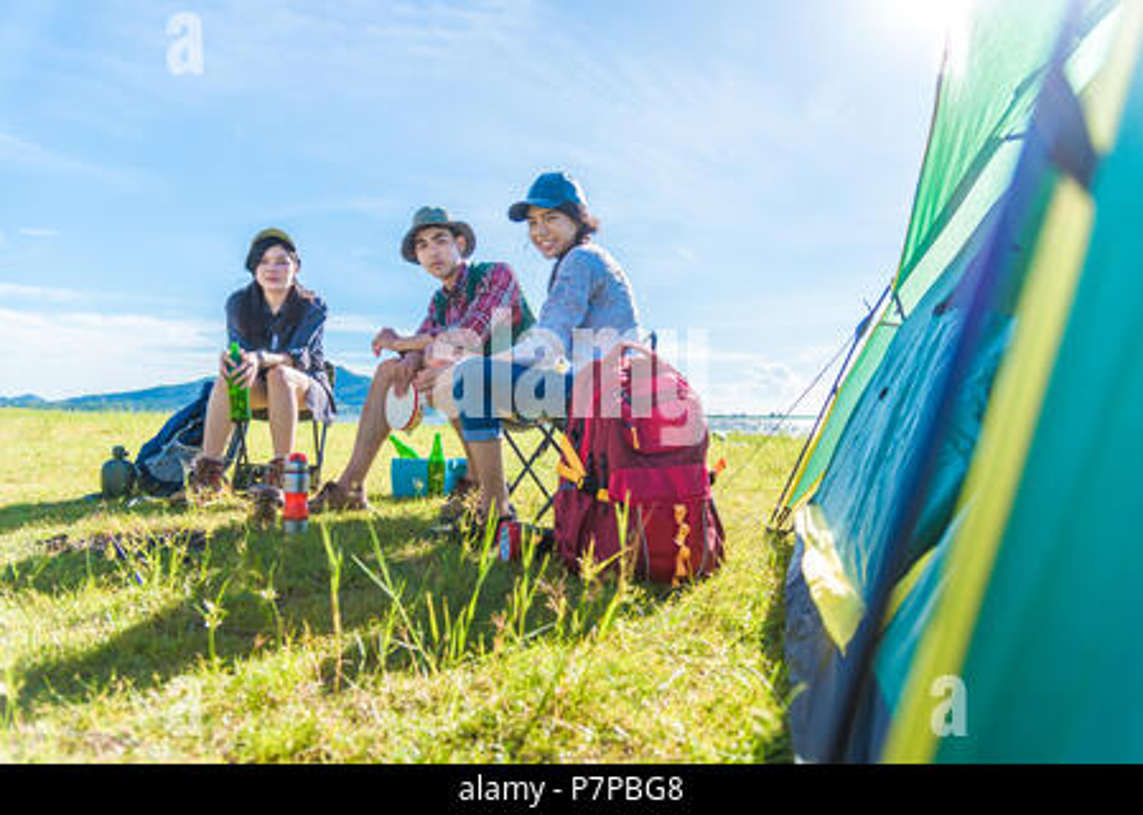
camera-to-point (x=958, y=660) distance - 122 cm.
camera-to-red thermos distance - 261 cm.
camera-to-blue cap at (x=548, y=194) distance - 265 cm.
